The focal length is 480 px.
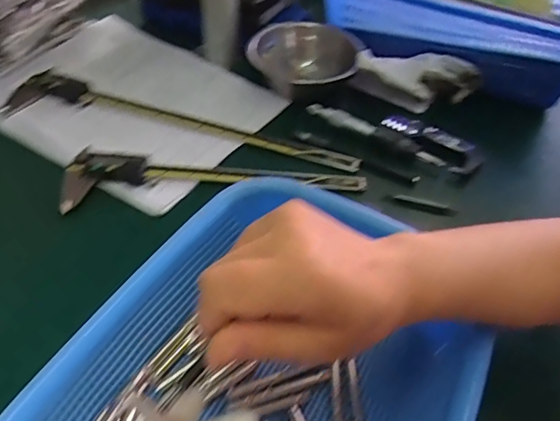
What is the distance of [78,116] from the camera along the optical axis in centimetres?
51.7

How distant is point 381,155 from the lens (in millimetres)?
487

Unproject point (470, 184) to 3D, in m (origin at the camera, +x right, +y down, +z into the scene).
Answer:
(0.190, -0.026, 0.478)

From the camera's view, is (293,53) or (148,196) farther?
(293,53)

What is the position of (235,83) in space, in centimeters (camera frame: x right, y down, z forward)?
(-5.2, -14.6, 55.2)

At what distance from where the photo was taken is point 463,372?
288 millimetres

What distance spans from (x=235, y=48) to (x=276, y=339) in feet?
1.447

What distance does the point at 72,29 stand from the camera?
600 millimetres

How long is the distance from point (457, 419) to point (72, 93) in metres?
0.476

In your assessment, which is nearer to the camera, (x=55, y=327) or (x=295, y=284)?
(x=295, y=284)

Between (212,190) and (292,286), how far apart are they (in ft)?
0.919

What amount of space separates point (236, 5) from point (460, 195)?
316 millimetres

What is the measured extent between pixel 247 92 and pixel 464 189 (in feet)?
0.844

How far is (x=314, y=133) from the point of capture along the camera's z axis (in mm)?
506

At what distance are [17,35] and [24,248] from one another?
0.770 ft

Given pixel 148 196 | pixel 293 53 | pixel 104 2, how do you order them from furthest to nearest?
pixel 104 2, pixel 293 53, pixel 148 196

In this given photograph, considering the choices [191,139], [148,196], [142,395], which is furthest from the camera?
[191,139]

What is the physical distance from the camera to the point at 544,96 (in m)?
0.596

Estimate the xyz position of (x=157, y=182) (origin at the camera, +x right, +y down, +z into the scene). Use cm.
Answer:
(-11.6, -2.6, 45.3)

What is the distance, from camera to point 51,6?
1.847 feet

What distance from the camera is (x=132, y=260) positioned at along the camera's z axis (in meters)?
0.525

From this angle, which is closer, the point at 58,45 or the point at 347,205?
the point at 347,205

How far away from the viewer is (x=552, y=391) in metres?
0.410
